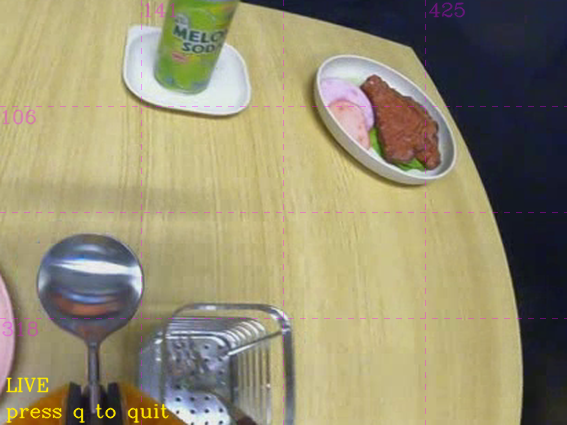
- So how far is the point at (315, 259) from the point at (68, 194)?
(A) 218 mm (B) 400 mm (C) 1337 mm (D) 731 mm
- (A) 218 mm
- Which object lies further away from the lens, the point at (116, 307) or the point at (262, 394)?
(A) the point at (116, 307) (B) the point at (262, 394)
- (B) the point at (262, 394)
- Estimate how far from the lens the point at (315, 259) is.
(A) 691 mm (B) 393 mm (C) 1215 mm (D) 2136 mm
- (B) 393 mm
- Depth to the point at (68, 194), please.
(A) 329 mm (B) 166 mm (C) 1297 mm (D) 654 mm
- (A) 329 mm
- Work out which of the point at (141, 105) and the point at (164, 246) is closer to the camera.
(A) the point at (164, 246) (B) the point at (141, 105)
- (A) the point at (164, 246)
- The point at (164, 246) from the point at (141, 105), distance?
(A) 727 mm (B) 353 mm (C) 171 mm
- (C) 171 mm
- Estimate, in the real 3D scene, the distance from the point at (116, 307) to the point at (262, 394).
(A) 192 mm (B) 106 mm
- (A) 192 mm
